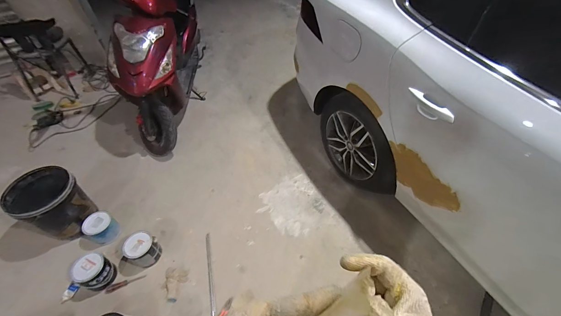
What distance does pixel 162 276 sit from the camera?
1.43 m

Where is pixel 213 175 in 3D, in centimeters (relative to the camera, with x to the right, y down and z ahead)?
(-46.8, 12.4, 184.3)

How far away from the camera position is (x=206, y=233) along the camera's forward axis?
1.56 m

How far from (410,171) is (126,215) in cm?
166.0

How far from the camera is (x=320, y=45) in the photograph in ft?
4.97

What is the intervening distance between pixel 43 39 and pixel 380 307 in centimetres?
290.2

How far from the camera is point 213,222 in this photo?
1608 millimetres

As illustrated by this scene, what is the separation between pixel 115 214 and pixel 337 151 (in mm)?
1467

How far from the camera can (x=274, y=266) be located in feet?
4.82

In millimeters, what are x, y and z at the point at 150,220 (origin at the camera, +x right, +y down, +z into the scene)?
(-804, 390, 1624)

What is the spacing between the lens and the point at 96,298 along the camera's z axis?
1.32 meters

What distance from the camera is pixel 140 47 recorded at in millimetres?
1622

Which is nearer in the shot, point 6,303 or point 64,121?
point 6,303

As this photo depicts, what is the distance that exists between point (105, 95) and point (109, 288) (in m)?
1.72

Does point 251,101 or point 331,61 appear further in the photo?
point 251,101

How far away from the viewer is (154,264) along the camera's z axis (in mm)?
1449

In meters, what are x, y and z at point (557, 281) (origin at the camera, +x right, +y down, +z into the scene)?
(1.004, 0.449, 0.952)

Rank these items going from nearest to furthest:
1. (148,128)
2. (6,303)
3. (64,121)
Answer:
(6,303) < (148,128) < (64,121)

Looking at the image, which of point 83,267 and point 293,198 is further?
point 293,198

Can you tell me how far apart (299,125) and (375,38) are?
3.544 ft

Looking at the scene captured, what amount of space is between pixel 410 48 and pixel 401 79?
0.14 metres

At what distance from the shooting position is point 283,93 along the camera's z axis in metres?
2.36

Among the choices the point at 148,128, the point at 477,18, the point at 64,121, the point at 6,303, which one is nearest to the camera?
the point at 477,18
